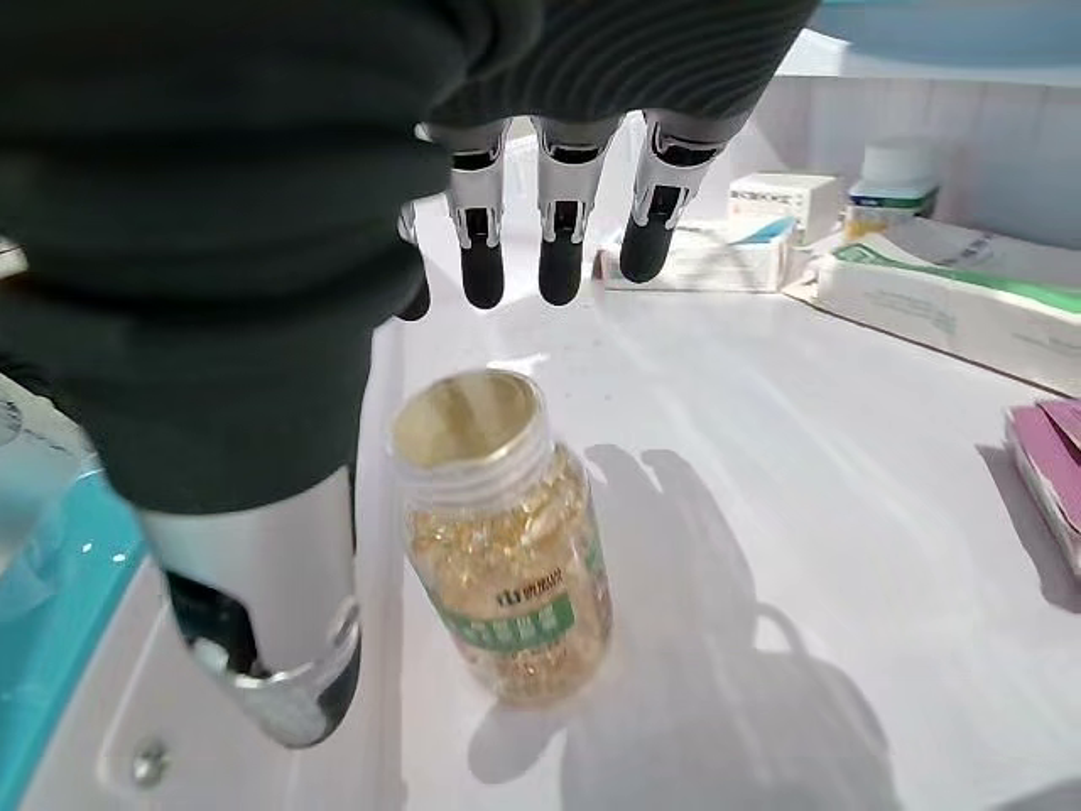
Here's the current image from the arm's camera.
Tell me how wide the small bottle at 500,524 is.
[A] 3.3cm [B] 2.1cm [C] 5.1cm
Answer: C
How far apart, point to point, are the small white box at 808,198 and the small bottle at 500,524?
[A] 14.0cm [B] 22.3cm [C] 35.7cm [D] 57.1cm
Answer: C
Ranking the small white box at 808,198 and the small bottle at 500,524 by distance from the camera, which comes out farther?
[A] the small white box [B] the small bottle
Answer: A
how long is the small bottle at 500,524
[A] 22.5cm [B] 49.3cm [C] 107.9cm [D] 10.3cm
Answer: D
